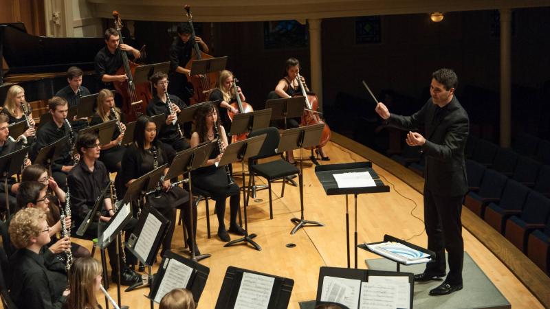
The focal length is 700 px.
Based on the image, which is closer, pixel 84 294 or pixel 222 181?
pixel 84 294

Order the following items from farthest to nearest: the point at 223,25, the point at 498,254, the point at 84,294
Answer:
the point at 223,25 → the point at 498,254 → the point at 84,294

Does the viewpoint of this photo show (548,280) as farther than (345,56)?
No

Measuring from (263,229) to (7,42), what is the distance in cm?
480

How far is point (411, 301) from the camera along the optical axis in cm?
419

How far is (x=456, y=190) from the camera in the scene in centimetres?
500

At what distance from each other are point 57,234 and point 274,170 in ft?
7.37

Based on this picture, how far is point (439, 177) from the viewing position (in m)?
5.02

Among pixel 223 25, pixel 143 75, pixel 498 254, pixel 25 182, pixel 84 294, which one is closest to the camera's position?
pixel 84 294

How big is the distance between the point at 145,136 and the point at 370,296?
283cm

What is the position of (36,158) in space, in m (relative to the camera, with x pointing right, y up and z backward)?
(-2.10, -0.03, -6.16)

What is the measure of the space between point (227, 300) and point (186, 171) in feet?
6.42

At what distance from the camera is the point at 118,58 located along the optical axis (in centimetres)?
876

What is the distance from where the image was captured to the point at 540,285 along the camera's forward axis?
5621mm

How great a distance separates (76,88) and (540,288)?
5.41 meters

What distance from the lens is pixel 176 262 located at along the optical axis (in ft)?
14.1

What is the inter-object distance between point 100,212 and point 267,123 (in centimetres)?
232

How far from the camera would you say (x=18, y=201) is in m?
5.09

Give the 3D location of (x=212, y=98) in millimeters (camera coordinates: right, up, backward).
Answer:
(-724, 645, -8023)

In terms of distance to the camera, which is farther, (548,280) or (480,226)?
(480,226)

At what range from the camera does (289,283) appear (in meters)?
4.08

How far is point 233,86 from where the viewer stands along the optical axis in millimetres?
8227

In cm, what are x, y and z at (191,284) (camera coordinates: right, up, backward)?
(-50, -78, -418)
